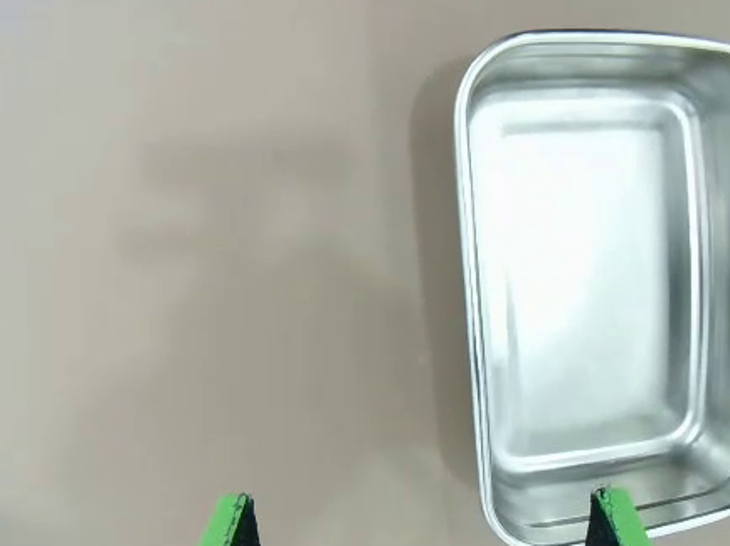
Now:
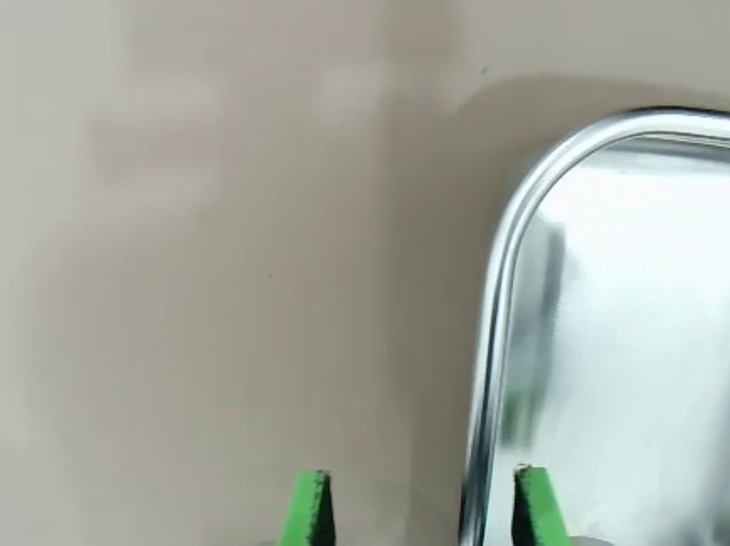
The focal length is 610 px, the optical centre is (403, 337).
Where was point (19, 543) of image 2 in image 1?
[120, 456]
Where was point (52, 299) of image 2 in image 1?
[171, 230]
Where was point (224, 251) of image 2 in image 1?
[294, 180]
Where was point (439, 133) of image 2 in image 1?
[420, 94]
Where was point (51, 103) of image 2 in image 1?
[172, 97]
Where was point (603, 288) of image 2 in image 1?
[537, 178]
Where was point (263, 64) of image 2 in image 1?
[311, 64]
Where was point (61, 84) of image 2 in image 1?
[179, 85]
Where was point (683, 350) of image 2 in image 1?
[602, 216]
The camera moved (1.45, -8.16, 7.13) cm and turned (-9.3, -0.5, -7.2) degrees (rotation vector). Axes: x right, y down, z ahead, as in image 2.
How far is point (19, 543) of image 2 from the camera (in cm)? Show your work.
Match in image 1: (120, 456)
Lens distortion: too large to triangulate
Estimated depth ≈ 18.9 cm
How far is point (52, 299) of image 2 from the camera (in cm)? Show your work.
Match in image 1: (171, 230)
Lens distortion: too large to triangulate
Estimated depth ≈ 15.2 cm
